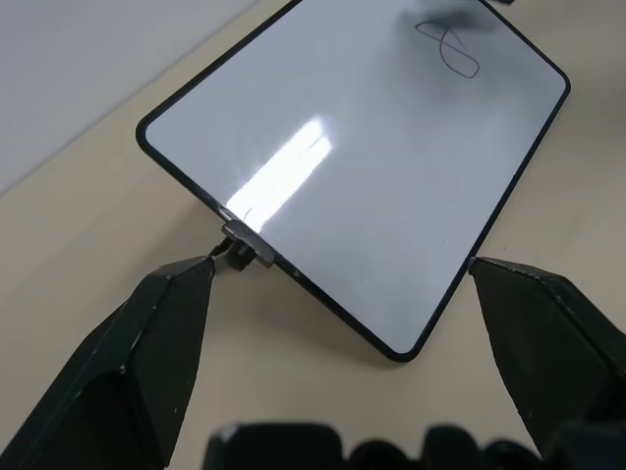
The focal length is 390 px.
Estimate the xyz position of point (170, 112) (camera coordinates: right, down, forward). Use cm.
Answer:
(-7.5, -6.5, 20.4)

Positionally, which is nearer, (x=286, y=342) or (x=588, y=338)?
(x=588, y=338)

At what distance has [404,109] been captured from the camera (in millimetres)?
251

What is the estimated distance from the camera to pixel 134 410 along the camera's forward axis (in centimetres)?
6.1

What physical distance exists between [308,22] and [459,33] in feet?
0.394

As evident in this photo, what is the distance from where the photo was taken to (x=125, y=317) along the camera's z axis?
0.065 meters

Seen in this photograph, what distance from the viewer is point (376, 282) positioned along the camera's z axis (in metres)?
0.212

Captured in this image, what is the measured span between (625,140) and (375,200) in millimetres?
192

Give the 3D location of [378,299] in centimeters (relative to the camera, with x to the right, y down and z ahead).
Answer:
(3.6, 3.5, 21.0)

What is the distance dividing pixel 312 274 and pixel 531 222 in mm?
149

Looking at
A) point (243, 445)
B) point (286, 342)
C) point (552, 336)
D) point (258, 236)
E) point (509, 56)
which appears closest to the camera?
point (243, 445)

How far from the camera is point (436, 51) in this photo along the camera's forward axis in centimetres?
27.5

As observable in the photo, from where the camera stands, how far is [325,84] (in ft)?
0.781

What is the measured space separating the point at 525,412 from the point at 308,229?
0.144 m

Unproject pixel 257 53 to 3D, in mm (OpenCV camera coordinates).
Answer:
(-33, -108, 230)

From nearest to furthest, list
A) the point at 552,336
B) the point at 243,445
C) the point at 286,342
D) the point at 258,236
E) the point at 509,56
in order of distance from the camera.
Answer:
the point at 243,445 < the point at 552,336 < the point at 258,236 < the point at 286,342 < the point at 509,56

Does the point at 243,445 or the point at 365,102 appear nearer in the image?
the point at 243,445

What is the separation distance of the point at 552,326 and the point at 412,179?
17.5cm

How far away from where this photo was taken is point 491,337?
0.093m

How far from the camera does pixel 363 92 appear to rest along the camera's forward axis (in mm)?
245

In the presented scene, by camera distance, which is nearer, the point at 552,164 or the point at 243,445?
the point at 243,445

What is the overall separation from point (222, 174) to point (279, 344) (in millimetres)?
109

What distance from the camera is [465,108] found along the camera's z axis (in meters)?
0.268
